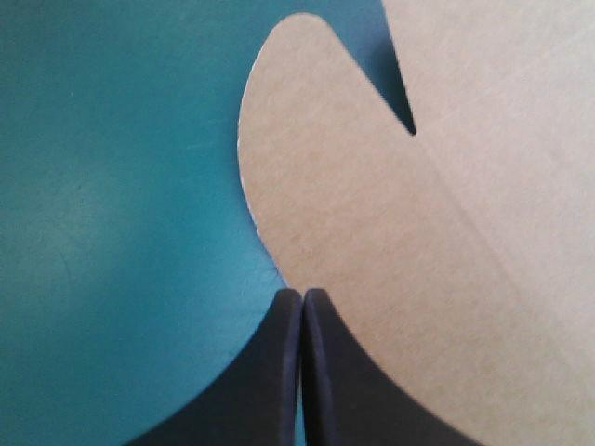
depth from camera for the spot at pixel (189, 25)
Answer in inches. About 11.5 in from the camera.
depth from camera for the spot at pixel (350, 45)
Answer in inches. About 11.0 in from the camera.
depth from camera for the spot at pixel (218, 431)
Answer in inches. About 2.4 in from the camera.
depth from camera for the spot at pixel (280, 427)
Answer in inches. About 2.5 in from the camera.
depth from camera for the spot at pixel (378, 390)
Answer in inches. About 2.9 in from the camera.
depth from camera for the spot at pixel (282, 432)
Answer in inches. About 2.4 in from the camera.
